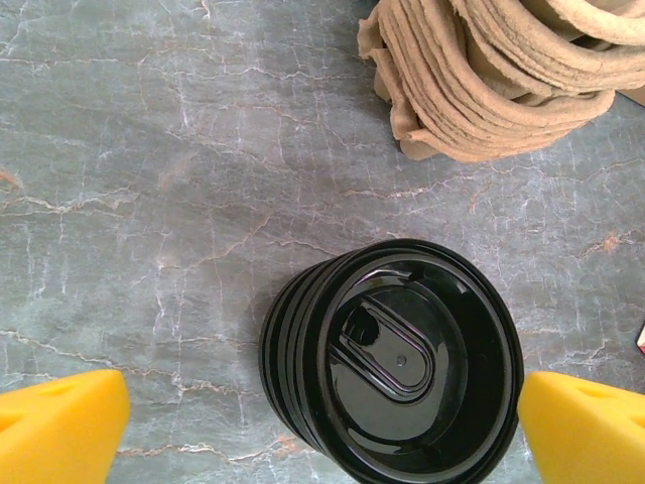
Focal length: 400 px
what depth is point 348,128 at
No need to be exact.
Depth: 23 centimeters.
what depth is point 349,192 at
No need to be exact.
Depth: 23 centimeters.
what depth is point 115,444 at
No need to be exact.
Depth: 9 centimeters.
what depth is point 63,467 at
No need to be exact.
Depth: 7 centimeters.
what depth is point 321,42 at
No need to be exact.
Depth: 24 centimeters.
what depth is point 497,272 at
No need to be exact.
Depth: 25 centimeters.
